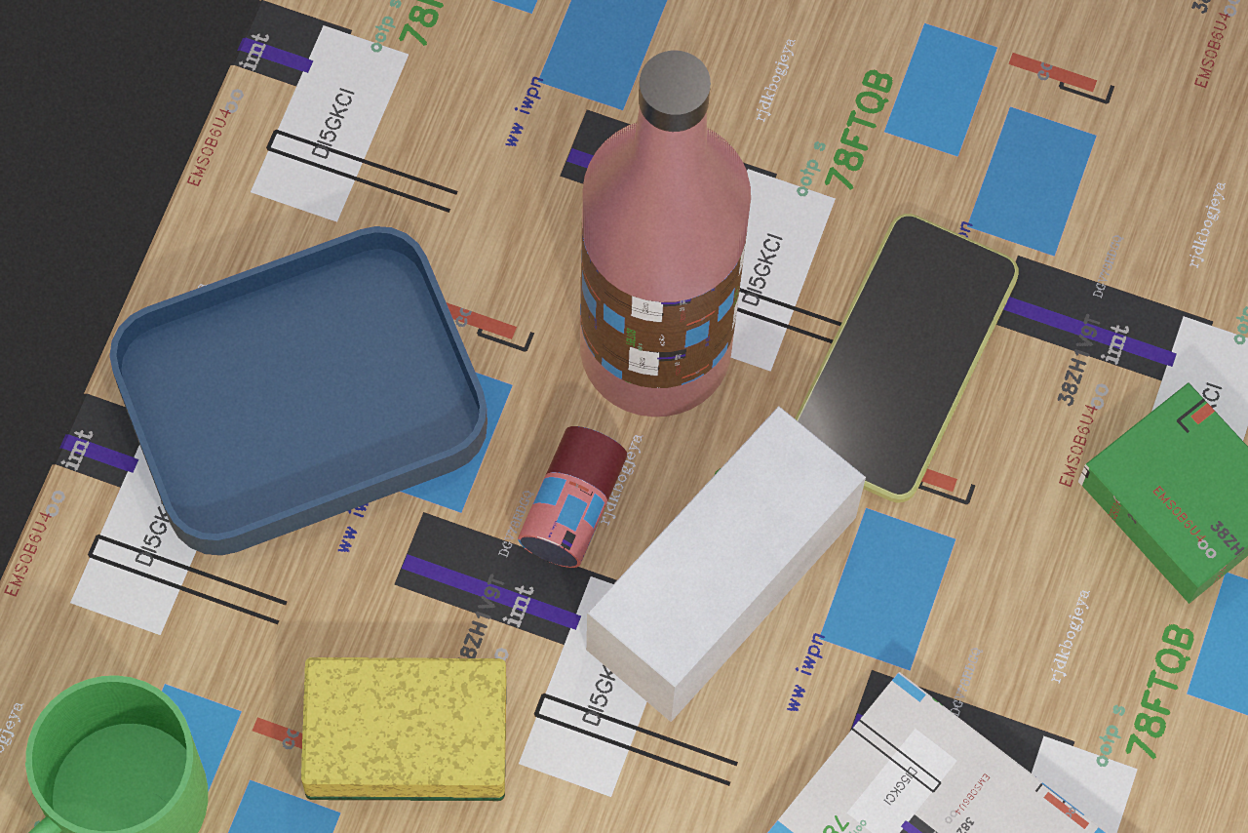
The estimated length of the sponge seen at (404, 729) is 9 cm.
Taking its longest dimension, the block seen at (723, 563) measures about 15 cm.
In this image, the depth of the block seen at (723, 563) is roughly 168 cm.
